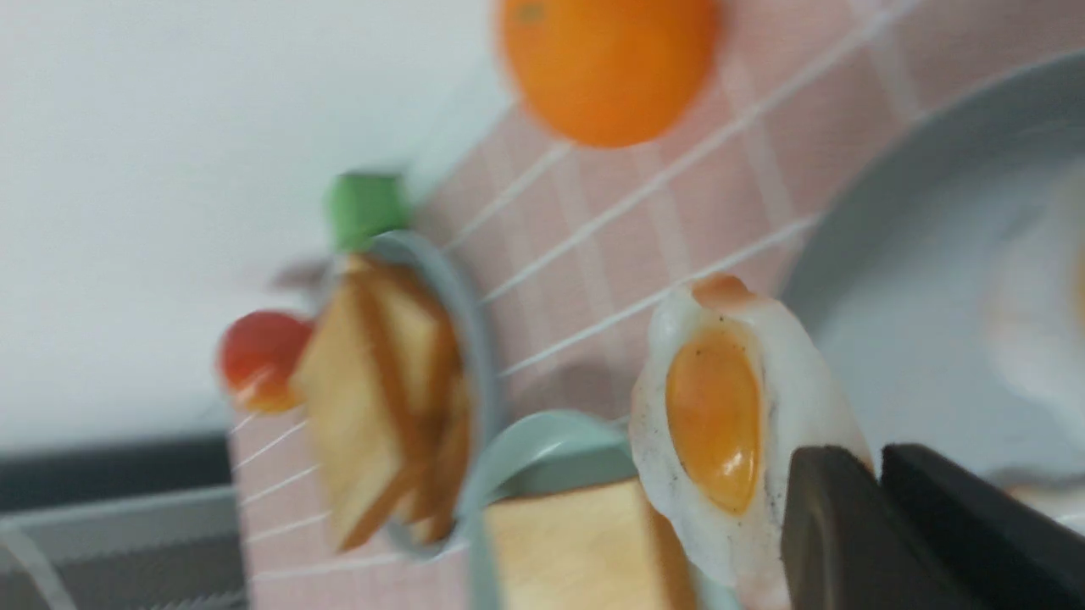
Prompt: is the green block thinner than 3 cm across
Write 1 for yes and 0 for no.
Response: 0

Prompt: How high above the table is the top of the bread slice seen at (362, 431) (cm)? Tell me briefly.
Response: Its top is 5.5 cm up.

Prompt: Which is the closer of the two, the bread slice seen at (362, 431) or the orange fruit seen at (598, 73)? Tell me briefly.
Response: The orange fruit is in front.

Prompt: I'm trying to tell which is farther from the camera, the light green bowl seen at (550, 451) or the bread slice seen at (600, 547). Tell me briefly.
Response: The light green bowl is the farther one.

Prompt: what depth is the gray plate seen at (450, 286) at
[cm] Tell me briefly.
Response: Roughly 38.4 cm.

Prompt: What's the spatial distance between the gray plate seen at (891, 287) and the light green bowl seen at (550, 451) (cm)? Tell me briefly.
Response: Straight line: 17.9 cm.

